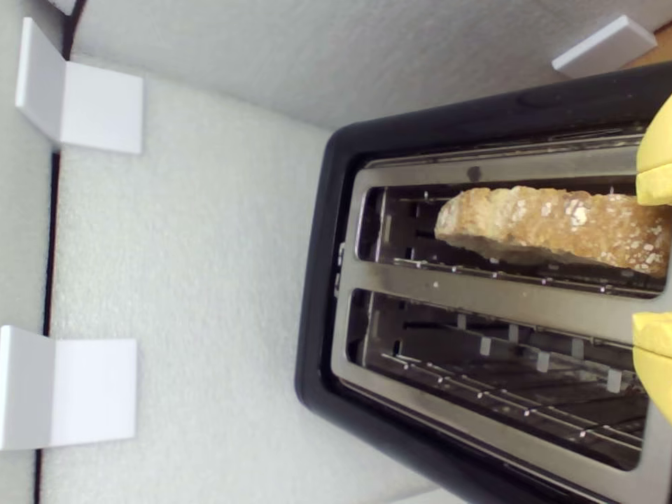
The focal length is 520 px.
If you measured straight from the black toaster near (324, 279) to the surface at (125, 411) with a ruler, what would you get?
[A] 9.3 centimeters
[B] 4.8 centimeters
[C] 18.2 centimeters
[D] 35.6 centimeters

C

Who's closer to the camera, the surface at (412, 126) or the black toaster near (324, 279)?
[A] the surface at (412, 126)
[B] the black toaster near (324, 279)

A

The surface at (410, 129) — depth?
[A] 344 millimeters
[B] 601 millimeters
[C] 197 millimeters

A

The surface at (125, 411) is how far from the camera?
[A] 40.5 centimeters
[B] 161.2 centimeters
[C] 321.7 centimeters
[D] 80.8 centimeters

A

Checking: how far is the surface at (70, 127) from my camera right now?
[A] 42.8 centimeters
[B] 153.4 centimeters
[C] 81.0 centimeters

A

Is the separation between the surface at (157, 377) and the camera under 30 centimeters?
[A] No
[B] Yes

A

